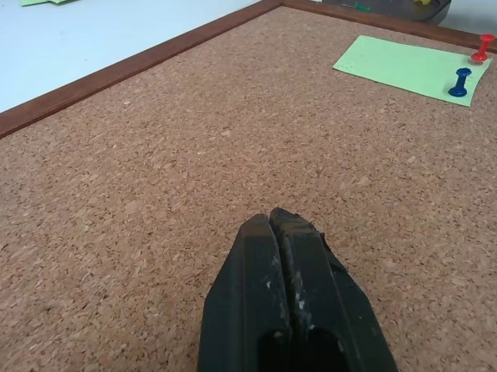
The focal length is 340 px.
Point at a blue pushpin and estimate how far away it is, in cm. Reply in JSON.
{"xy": [456, 91], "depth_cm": 16.7}
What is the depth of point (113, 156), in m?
0.142
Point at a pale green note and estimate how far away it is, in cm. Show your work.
Position in the image: (425, 71)
Edge pixels: (341, 57), (478, 82)
Apparent size = sqrt((478 - 341)^2 + (82 - 57)^2) = 139 px
Real size: about 7.3 cm
Depth = focal length * real size / apparent size = 340 * 7.3 / 139 = 17.9 cm
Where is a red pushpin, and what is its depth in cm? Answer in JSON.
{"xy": [487, 38], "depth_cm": 18.8}
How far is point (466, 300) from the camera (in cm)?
9.4
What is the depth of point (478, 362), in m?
0.082
